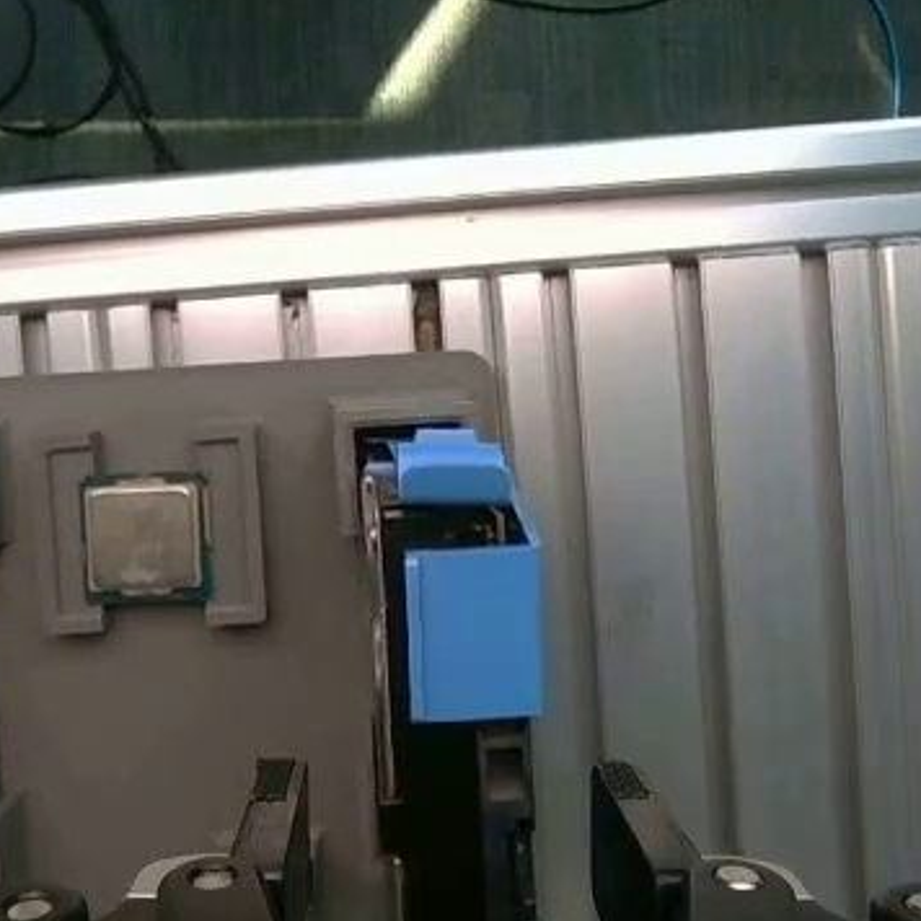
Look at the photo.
* **the square silver processor chip at (x=146, y=536) physical width:** 34 millimetres
